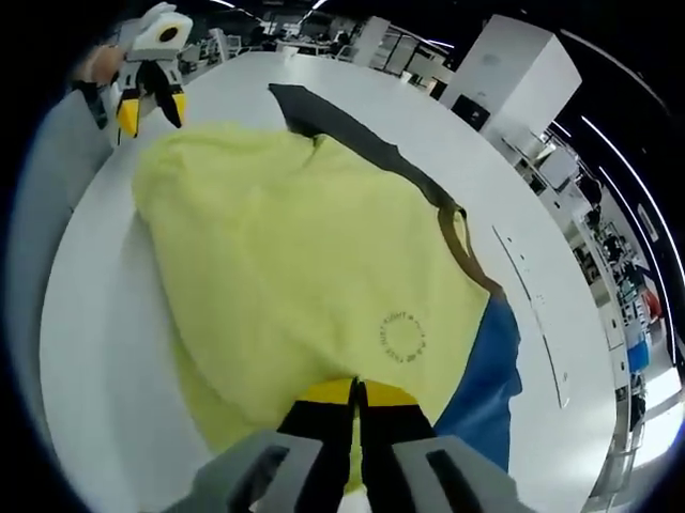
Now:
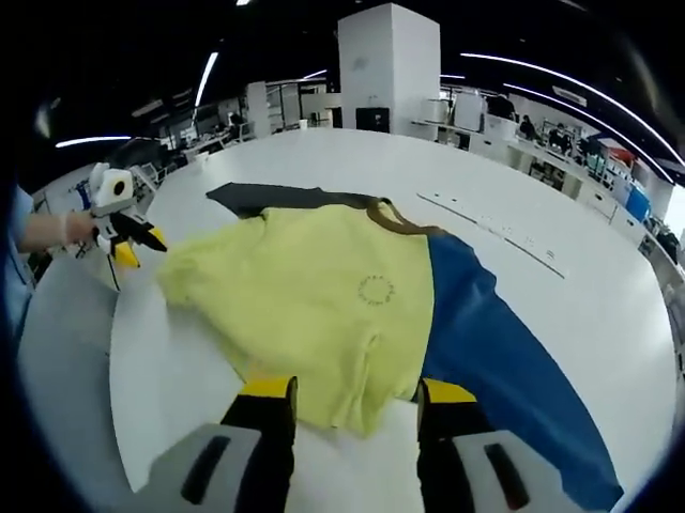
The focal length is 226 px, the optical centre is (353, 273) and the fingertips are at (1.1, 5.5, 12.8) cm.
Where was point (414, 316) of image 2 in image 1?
[428, 397]
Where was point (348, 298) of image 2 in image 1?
[364, 330]
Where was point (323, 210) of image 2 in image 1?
[391, 178]
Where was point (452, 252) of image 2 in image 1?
[501, 332]
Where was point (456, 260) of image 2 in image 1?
[501, 345]
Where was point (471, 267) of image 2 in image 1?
[509, 363]
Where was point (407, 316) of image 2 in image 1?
[421, 393]
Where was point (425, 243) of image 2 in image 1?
[484, 302]
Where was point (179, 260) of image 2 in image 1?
[169, 151]
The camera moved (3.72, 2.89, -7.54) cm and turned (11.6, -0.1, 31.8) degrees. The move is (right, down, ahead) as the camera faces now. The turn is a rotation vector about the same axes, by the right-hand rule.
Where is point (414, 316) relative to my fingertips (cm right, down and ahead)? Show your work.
Same point in image 1: (428, 397)
Lens distortion: too large to triangulate
Depth ≈ 17.9 cm
Right of the camera ≈ 5.0 cm
Down from the camera ≈ 3.6 cm
Offset = (right, down, depth) − fingertips = (5.0, 3.6, 17.9) − (1.1, 5.5, 12.8) = (3.9, -1.9, 5.1) cm
If I closed now, would that point be between the fingertips? no
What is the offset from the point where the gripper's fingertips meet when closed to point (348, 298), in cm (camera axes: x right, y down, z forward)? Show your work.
Same point in image 1: (364, 330)
Lens distortion: small
With the camera's turn undone = (364, 330) rotated by (-11.6, 0.1, -31.8) degrees = (409, 364)
Parallax in y = 364 − 298 = 66 px
Pixels from centre = 364 − 273 = 91 px
Depth = (focal length × move down − pixels from centre × move ahead) ÷ parallax = (226 × 2.89 − 91 × (-7.54)) ÷ 66 = (653.14 − (-686.14)) ÷ 66 = 1339.28 ÷ 66 = 20.3 cm
Right of the camera = (x − centre x) × depth ÷ focal length = (348 − 353) × 20.3 ÷ 226 = -0.4 cm
Down from the camera = (y − centre y) × depth ÷ focal length = (298 − 273) × 20.3 ÷ 226 = 2.2 cm
Offset = (right, down, depth) − fingertips = (-0.4, 2.2, 20.3) − (1.1, 5.5, 12.8) = (-1.5, -3.3, 7.5) cm
If I closed now, would that point be between the fingertips? no
